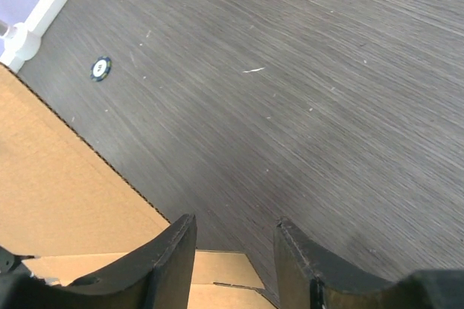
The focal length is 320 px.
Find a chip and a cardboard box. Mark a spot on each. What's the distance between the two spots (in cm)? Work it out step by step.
Chip: pixel (101, 67), depth ≈ 46.5 cm
Cardboard box: pixel (30, 189), depth ≈ 18.5 cm
Difference across the image ≈ 18.9 cm
Depth difference = 46.5 - 18.5 = 28.0 cm
Distance = sqrt(difference across the image^2 + depth difference^2) = sqrt(18.9^2 + 28.0^2) = 33.8 cm
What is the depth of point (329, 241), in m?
0.270
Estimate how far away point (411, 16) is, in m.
0.281
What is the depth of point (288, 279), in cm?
10.1
